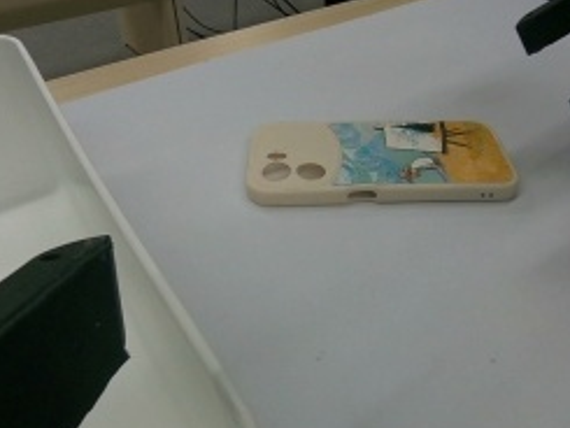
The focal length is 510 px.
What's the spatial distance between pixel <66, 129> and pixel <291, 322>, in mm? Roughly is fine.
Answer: 128 mm
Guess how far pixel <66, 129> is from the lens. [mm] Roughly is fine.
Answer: 197 mm
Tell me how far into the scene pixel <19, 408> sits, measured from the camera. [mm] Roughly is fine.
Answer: 69 mm
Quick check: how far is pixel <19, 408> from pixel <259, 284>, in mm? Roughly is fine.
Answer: 194 mm
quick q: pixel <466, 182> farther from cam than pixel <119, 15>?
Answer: Nope
